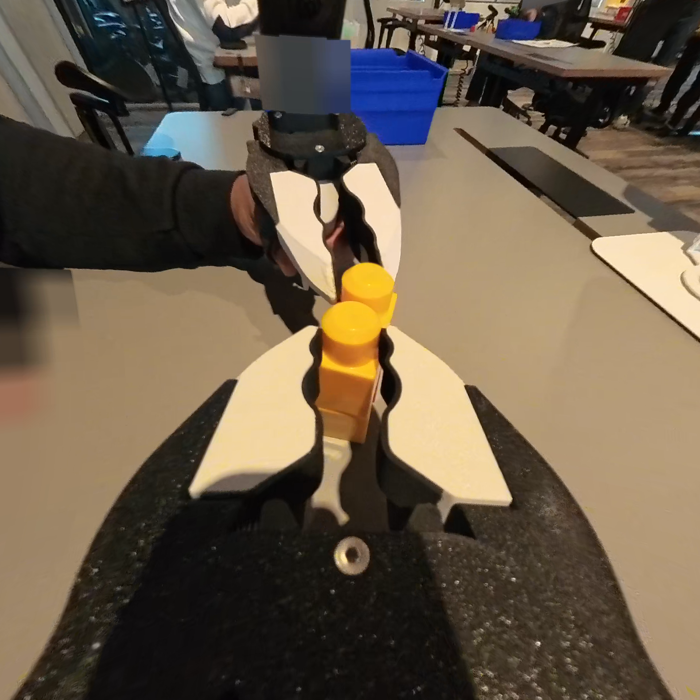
How far does the surface at (x=626, y=482) lie from the point of view of this shot in centimeters? No need to be exact. Answer: 18
How far does the surface at (x=626, y=142) lie from the point of view of this shot in centimeters? No need to be exact. Answer: 307
How far does the surface at (x=667, y=417) lie from the point of view of this shot in centimeters? No need to be exact. Answer: 21
How far does the surface at (x=161, y=181) lie from the point of view of this shot in centimeters? No need to be exact. Answer: 26
How far does the surface at (x=236, y=485) lie from the point of view of this shot in centimeters? No need to be exact. Answer: 6
How far does the surface at (x=178, y=434) lie from the point of view of this shot in centimeters? No need to be exact. Answer: 7
